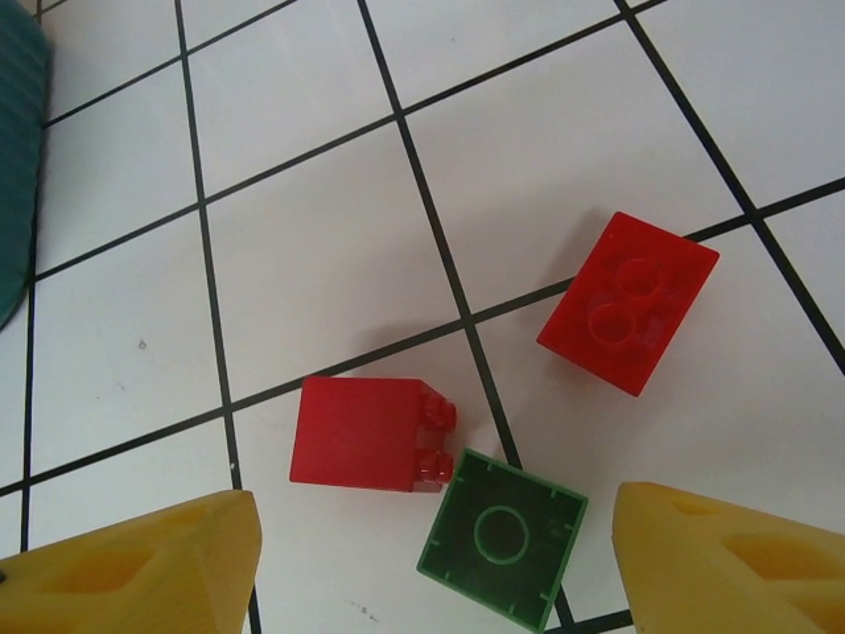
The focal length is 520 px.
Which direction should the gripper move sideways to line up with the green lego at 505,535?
right
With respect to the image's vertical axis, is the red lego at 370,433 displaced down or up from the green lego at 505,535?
up
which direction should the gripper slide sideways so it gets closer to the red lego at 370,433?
left
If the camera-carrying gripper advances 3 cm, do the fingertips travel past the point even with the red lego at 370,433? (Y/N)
N.
